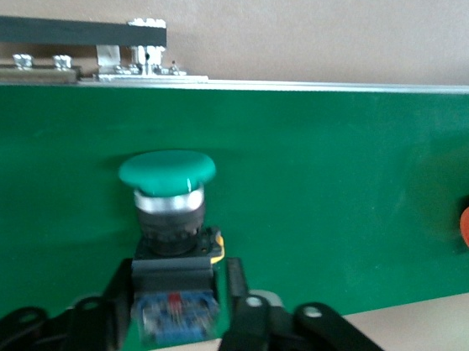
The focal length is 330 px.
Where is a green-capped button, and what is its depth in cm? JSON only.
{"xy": [175, 172], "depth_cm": 13.2}
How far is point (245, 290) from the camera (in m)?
0.13
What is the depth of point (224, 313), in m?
0.18
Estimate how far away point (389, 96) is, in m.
0.17
